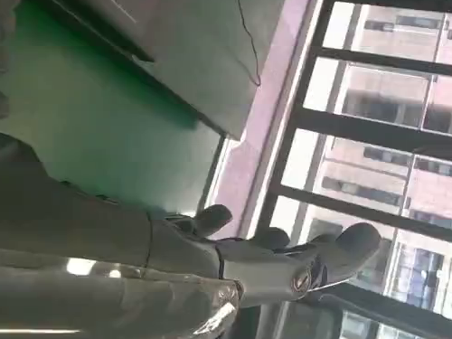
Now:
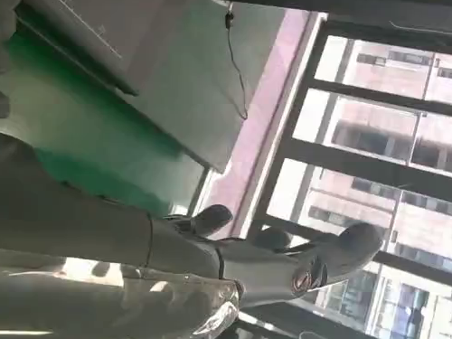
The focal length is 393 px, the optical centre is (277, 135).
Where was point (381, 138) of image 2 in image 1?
[391, 105]
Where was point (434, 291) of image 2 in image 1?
[449, 254]
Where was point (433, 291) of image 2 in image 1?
[448, 254]
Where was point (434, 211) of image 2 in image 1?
[447, 177]
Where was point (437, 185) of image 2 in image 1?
[450, 148]
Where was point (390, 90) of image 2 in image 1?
[399, 55]
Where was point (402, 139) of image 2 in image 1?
[413, 105]
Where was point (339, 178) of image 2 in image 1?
[351, 146]
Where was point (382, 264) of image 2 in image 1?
[397, 228]
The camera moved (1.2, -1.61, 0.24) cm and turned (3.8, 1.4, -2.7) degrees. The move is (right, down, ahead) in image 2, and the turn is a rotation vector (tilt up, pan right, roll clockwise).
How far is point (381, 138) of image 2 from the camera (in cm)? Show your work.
Same point in image 1: (391, 105)
Lens distortion: small
Corrected for the turn = (391, 105) rotated by (-3.8, -1.4, 2.7) degrees = (381, 136)
Parallax in y = 136 - 138 = -2 px, too small to triangulate
Depth ≈ 326.7 cm
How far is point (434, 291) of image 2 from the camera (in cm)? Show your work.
Same point in image 1: (449, 254)
Lens distortion: small
Corrected for the turn = (449, 254) rotated by (-3.8, -1.4, 2.7) degrees = (435, 290)
Parallax in x = 435 - 434 = 1 px, too small to triangulate
Depth ≈ 273.3 cm
